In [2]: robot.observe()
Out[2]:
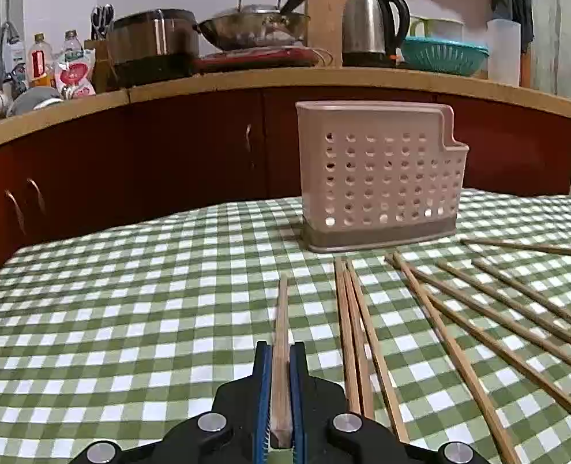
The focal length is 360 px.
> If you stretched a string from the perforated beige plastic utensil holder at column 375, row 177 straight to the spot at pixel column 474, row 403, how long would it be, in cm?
approximately 22.5 cm
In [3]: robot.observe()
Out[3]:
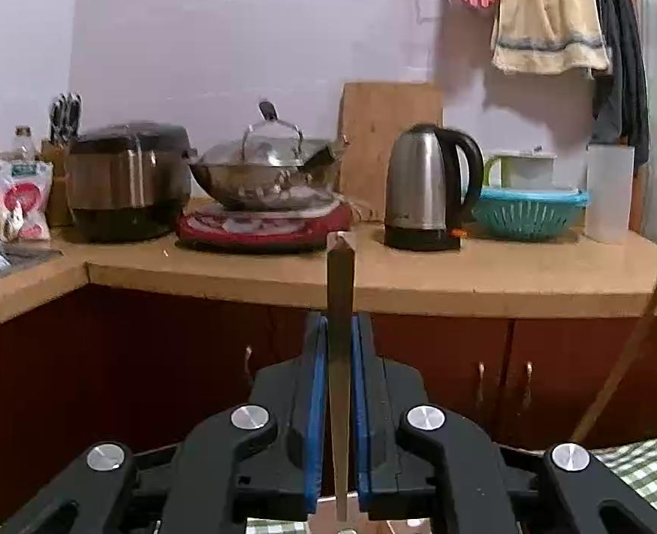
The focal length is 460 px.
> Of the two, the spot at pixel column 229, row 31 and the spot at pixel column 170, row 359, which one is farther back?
the spot at pixel column 229, row 31
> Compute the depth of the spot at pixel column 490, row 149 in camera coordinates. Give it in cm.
approximately 111.5 cm
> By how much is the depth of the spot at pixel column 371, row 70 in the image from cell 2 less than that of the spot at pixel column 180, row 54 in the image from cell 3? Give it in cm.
56.0 cm
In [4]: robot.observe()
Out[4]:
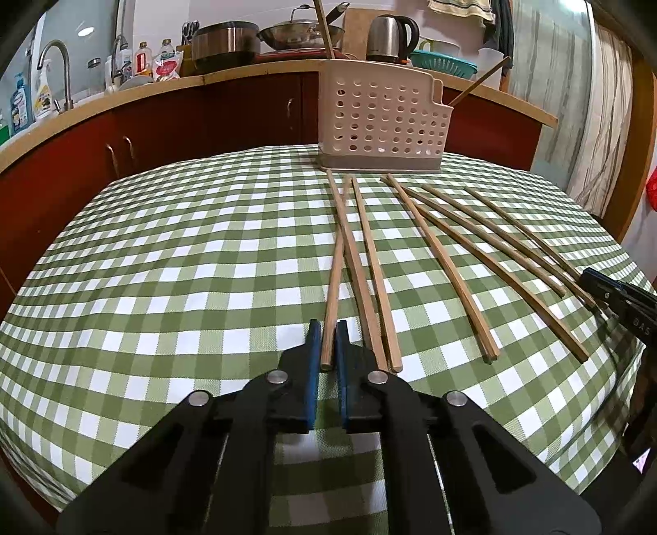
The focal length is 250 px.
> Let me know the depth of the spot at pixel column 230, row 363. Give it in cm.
approximately 11.5 cm
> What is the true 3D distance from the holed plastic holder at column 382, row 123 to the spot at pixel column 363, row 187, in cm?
approximately 9.0 cm
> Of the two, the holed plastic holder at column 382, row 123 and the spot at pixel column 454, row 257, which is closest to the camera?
the spot at pixel column 454, row 257
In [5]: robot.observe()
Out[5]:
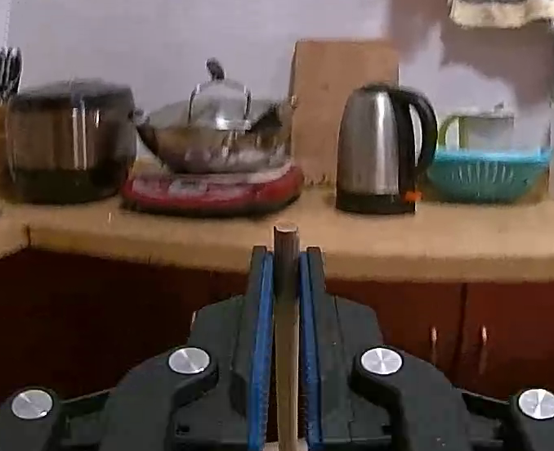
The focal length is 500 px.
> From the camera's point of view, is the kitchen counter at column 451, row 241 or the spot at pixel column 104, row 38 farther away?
the spot at pixel column 104, row 38
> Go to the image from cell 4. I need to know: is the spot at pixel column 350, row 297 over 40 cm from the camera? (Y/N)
N
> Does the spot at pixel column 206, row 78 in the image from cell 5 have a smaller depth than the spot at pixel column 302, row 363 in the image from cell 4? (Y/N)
N
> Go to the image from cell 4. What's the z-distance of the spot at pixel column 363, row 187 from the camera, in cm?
approximately 27.9 cm
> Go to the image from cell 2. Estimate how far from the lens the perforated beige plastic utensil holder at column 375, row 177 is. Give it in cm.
approximately 33.7 cm
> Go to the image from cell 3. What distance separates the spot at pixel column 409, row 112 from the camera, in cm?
approximately 110.6 cm
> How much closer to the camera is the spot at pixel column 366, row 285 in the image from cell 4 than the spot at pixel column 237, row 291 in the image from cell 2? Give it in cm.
15.2 cm
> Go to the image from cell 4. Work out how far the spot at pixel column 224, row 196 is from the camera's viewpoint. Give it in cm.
approximately 25.6 cm
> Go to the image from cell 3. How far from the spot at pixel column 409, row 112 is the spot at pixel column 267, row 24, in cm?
approximately 47.3 cm
